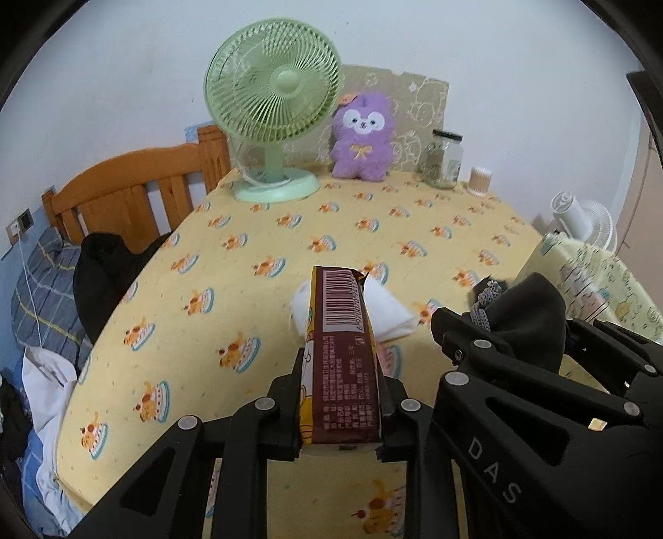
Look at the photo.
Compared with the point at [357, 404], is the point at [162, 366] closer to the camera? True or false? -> False.
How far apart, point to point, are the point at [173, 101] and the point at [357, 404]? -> ~780 mm.
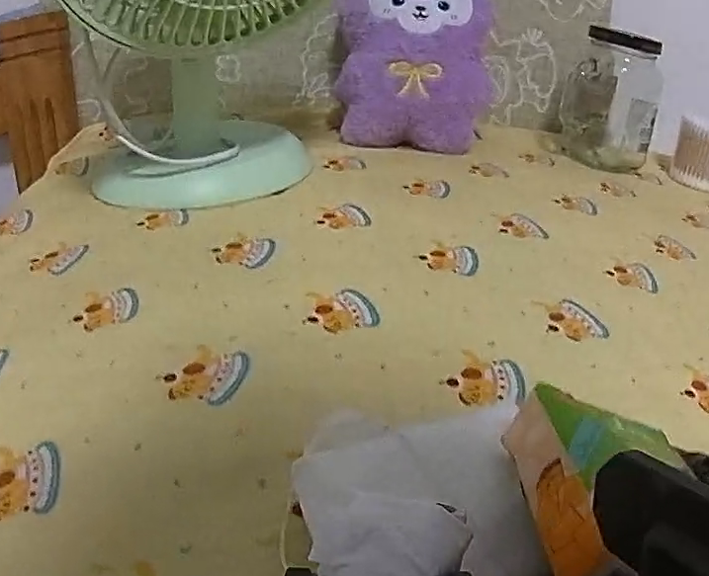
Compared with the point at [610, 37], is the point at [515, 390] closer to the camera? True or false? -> True.
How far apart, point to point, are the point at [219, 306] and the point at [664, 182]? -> ~477 mm.
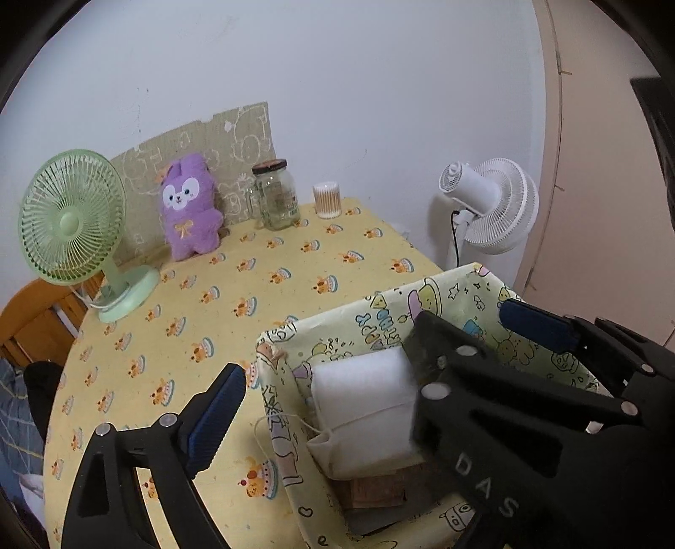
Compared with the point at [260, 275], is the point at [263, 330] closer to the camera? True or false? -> True.
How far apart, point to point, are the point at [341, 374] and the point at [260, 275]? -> ~278 mm.
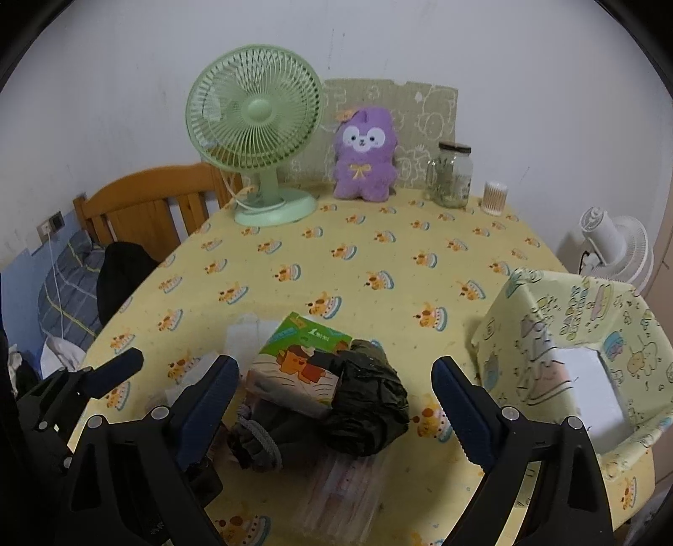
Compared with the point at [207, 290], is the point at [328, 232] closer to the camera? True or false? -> False.
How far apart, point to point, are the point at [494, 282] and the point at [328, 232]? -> ~266 mm.
